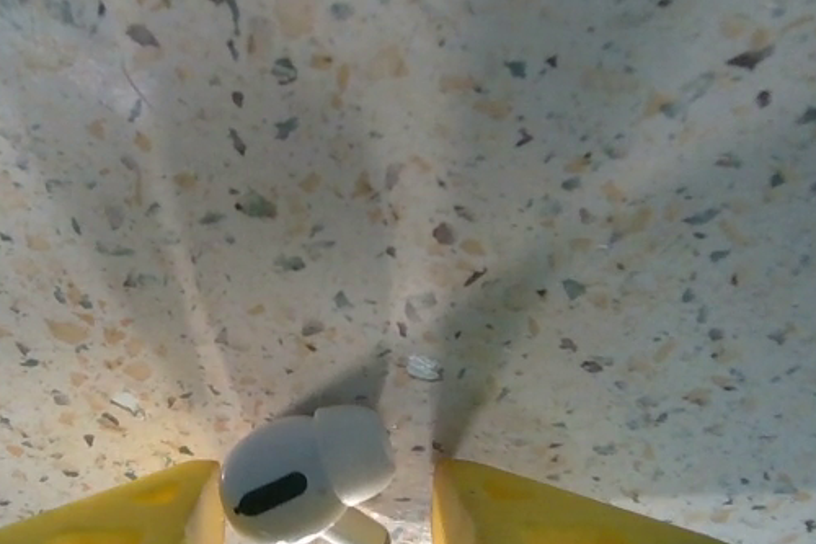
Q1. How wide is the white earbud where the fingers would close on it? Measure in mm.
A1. 22 mm

